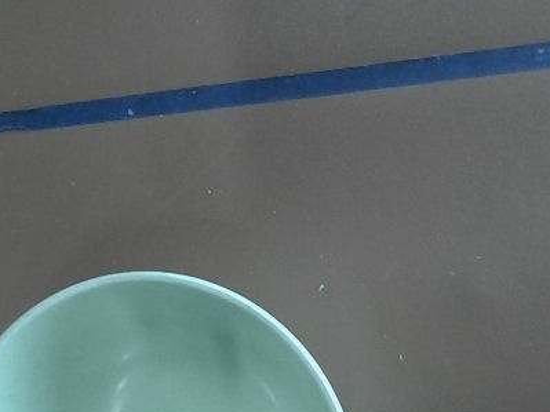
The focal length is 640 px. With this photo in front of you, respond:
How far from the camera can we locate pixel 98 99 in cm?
27.6

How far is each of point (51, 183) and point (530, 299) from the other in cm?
19.9

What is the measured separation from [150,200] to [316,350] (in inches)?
3.58

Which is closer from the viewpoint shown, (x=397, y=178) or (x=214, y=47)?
(x=397, y=178)

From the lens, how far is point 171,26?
0.272 meters

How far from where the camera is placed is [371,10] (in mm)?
255

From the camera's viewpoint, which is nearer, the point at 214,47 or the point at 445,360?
the point at 445,360

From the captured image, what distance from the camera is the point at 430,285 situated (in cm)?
23.8

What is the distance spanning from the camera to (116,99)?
0.274 m

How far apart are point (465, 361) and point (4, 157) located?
0.682 feet

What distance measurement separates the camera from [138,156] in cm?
26.9

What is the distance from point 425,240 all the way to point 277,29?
0.339 ft

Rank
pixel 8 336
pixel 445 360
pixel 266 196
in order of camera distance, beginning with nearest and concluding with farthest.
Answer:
pixel 8 336
pixel 445 360
pixel 266 196

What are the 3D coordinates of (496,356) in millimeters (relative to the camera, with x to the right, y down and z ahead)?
(83, 56, 230)

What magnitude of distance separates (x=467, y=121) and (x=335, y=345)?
0.328 ft

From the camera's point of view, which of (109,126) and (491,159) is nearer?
(491,159)

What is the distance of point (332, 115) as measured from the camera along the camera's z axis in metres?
0.254

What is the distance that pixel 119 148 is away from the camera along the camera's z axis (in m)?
0.271

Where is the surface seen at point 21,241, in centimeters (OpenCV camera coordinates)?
(-10.6, 1.5, 27.6)

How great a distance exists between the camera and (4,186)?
0.920ft

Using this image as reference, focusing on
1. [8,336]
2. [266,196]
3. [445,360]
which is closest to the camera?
[8,336]

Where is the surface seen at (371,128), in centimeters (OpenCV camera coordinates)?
(3.8, -3.0, 25.0)

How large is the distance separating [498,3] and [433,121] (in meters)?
0.051
